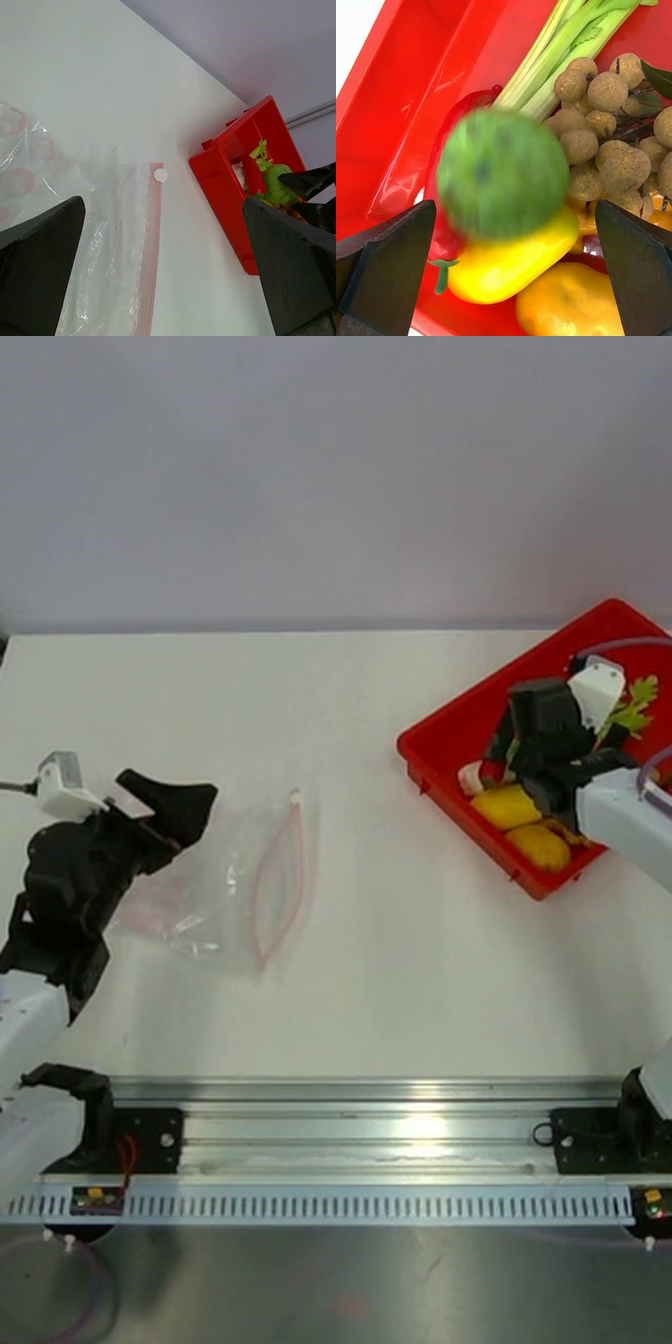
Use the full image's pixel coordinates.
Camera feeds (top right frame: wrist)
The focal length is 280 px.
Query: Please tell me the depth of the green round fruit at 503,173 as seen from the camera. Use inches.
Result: 6 inches or so.
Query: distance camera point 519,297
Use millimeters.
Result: It's roughly 209 millimeters from the lens.
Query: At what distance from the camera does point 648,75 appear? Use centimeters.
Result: It's about 19 centimeters away.
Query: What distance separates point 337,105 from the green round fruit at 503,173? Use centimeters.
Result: The distance is about 15 centimeters.
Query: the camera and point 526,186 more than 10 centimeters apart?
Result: Yes
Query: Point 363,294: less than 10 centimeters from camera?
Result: Yes
